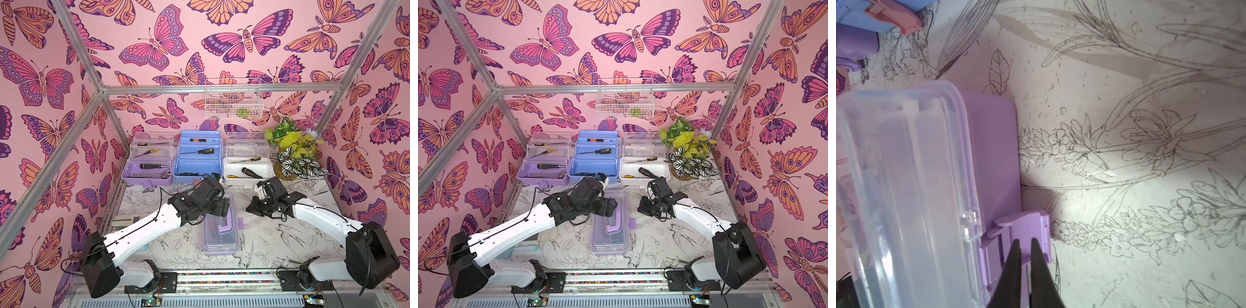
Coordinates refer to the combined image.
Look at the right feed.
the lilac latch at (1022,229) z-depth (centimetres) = 15
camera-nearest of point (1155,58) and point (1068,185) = point (1155,58)
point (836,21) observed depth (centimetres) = 22
